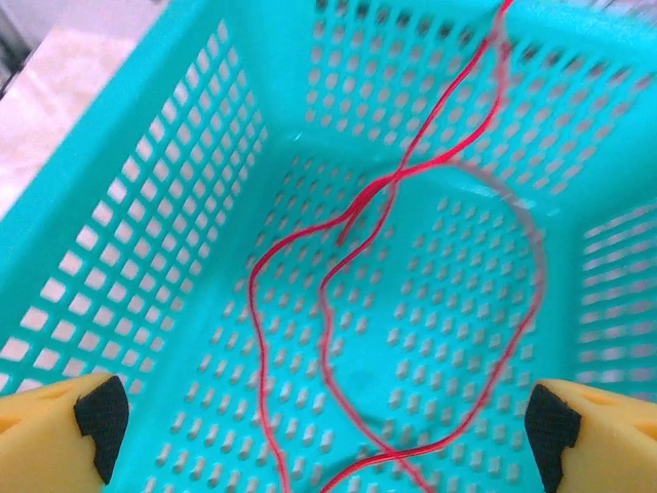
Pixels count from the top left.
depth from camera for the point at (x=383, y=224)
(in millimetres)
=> 237 millimetres.
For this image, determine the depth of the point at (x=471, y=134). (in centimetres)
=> 23.9 centimetres.
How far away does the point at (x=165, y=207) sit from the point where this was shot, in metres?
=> 0.183 metres.
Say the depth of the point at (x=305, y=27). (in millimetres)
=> 220 millimetres.
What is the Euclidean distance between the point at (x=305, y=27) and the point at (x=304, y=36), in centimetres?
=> 0.5 centimetres.
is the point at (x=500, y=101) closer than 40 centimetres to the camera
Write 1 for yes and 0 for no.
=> 1
